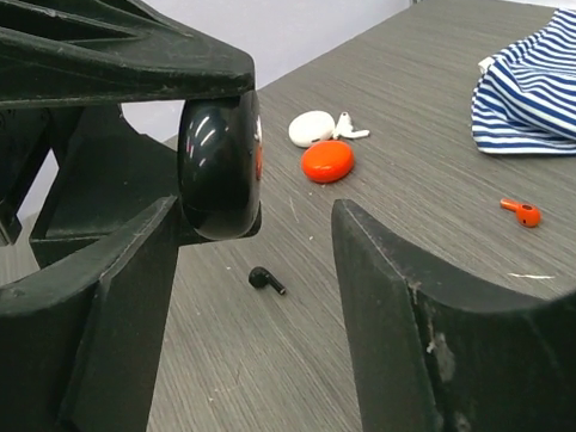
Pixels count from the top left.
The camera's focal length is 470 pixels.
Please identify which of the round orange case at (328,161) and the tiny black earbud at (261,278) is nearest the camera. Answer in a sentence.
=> Of the round orange case at (328,161) and the tiny black earbud at (261,278), the camera is closer to the tiny black earbud.
